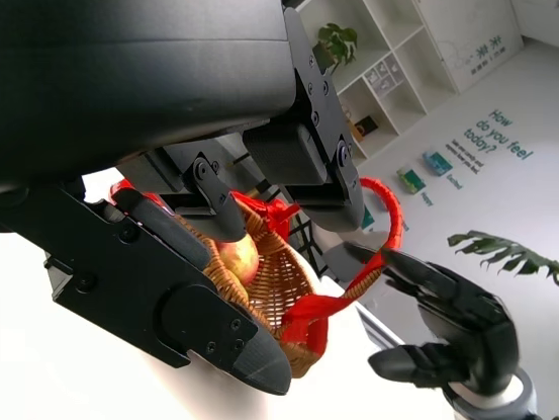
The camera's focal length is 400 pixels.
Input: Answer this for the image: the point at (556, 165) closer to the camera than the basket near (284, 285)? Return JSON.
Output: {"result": false}
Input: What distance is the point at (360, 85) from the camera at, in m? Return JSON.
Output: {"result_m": 3.893}
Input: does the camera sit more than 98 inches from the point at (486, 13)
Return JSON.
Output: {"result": true}
